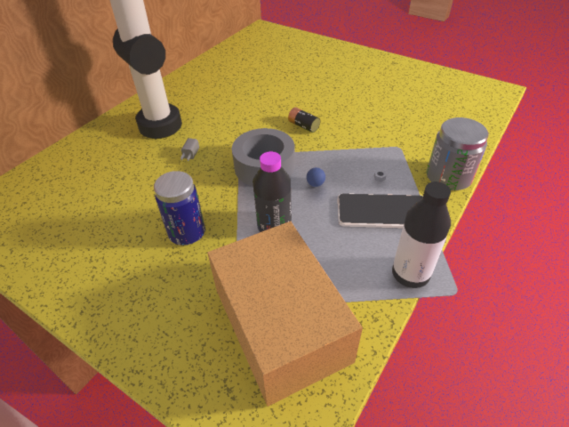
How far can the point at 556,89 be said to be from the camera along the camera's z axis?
7.696 feet

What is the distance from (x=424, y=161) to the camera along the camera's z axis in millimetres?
813

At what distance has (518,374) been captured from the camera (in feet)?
4.144

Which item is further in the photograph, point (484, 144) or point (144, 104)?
point (144, 104)

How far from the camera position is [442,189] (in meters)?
0.515

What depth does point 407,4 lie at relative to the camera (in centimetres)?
322.4

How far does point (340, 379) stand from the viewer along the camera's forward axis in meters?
0.528

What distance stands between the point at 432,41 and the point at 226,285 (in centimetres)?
277.2

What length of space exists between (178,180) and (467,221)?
4.535 feet

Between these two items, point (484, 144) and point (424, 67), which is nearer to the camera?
point (484, 144)

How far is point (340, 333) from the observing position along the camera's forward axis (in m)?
0.471

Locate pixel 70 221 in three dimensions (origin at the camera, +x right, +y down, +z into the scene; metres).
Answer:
(-0.364, 0.014, 0.724)

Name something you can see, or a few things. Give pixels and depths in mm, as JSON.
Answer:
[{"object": "phone", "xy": [374, 209], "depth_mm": 715}]

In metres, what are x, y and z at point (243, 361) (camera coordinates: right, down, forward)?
(-0.053, 0.190, 0.547)

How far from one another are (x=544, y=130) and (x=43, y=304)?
2.262m

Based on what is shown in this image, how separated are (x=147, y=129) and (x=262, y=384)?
1.931 feet

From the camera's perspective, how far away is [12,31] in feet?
2.404

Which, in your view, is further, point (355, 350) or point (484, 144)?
point (484, 144)
